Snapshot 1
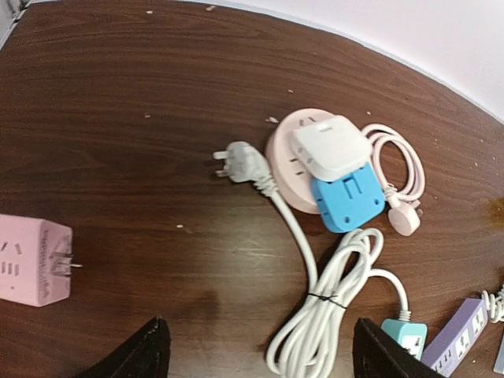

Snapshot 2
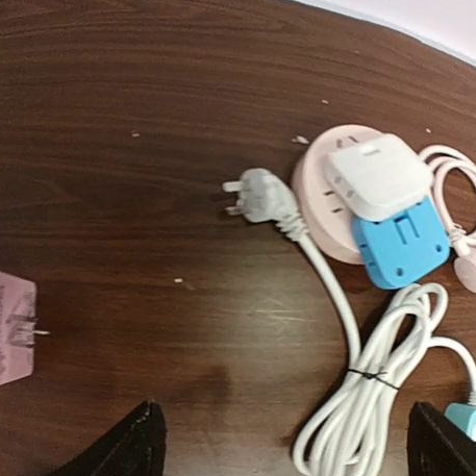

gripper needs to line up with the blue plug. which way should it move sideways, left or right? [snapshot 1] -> right
